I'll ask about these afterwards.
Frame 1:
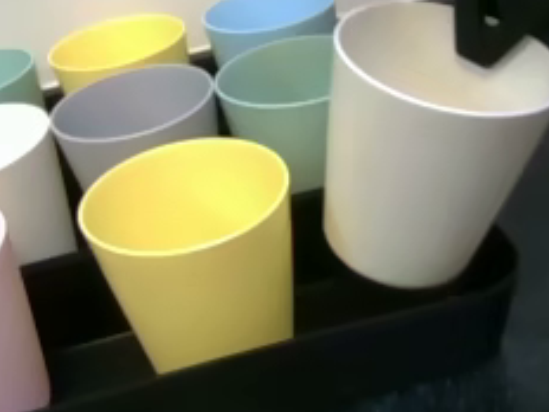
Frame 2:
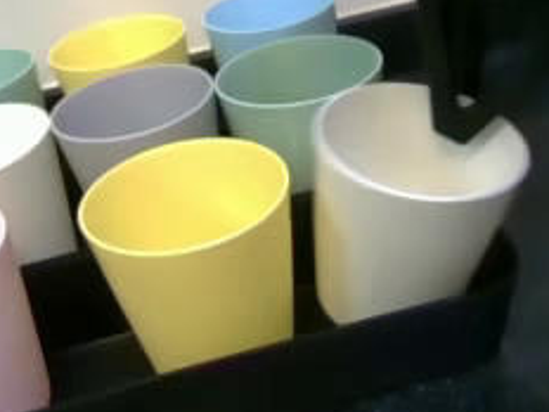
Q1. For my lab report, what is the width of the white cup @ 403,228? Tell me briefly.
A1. Looks like 69 mm.

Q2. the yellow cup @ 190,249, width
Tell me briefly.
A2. Around 66 mm, I'd say.

